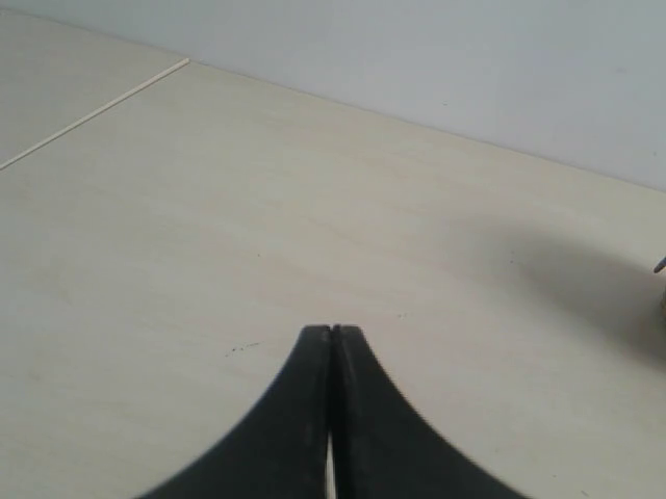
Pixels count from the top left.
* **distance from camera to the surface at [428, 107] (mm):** 670
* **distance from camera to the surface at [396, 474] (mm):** 63
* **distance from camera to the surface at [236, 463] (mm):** 65
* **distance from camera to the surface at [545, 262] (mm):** 476
